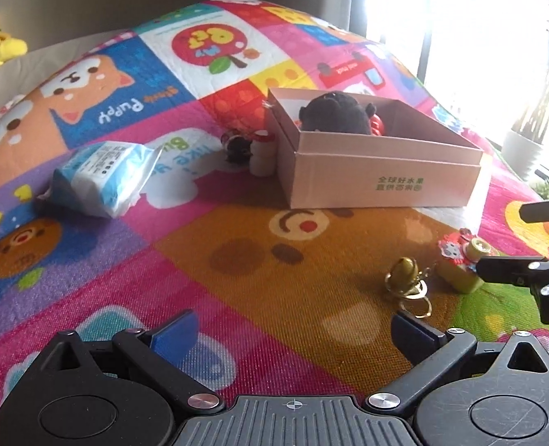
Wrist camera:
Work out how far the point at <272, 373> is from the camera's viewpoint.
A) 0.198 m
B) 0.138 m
B)
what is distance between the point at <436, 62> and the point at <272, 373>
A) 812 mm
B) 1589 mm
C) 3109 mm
C)
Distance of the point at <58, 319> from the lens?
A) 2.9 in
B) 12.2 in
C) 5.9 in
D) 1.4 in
C)
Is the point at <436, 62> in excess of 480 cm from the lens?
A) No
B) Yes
A)
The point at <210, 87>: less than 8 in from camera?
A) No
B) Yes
A)
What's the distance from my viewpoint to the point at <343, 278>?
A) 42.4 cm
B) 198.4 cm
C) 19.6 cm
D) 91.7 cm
C)
